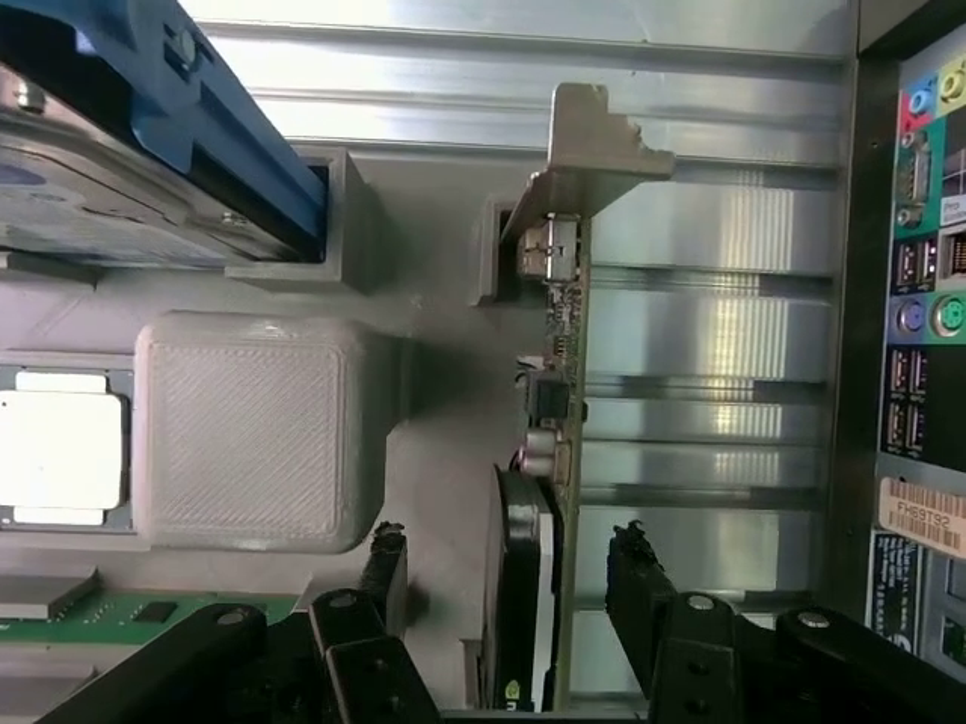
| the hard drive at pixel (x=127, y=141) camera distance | 79 mm |
